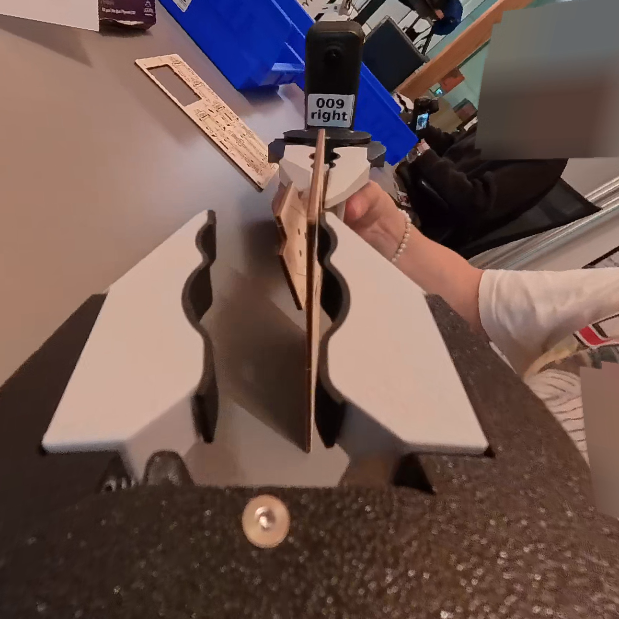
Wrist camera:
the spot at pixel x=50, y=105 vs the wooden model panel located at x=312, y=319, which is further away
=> The spot at pixel x=50, y=105 is more distant.
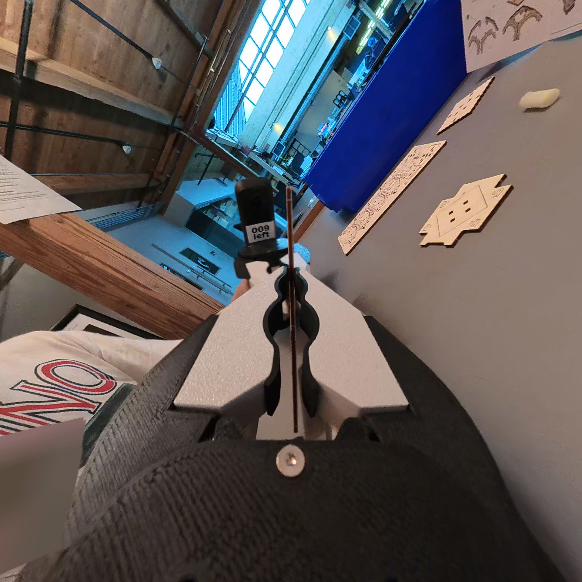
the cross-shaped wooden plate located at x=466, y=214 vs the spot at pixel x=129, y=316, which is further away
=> The spot at pixel x=129, y=316 is more distant.
